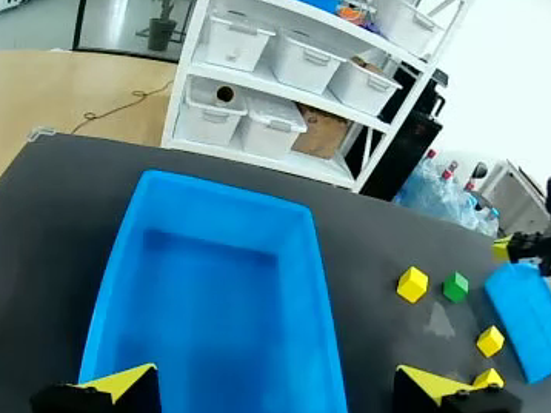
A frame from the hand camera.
1. how far away is pixel (345, 332) from the camera in this shot
Reply in plain English.
The camera is separated from pixel (345, 332) by 32.1 centimetres.
2. what is distance between pixel (279, 85) and pixel (130, 262)
Reply in plain English.
From pixel (279, 85) to pixel (130, 262) it is 135.4 centimetres.
3. Distance from camera: which is greater, pixel (271, 278) or pixel (223, 390)? Reply in plain English.
Between pixel (271, 278) and pixel (223, 390), the object deeper in the scene is pixel (271, 278).
4. State how much farther from the camera pixel (279, 85) is than pixel (413, 312). Reply in plain English.
Pixel (279, 85) sits deeper in the scene than pixel (413, 312), by 105.9 centimetres.
5. Quick one: depth of pixel (439, 199)? Reply in plain English.
The depth of pixel (439, 199) is 180.8 centimetres.
6. How far apart, point to point, are pixel (223, 390) and pixel (271, 278)? Reply in plain English.
The Euclidean distance from pixel (223, 390) to pixel (271, 278) measures 13.6 centimetres.
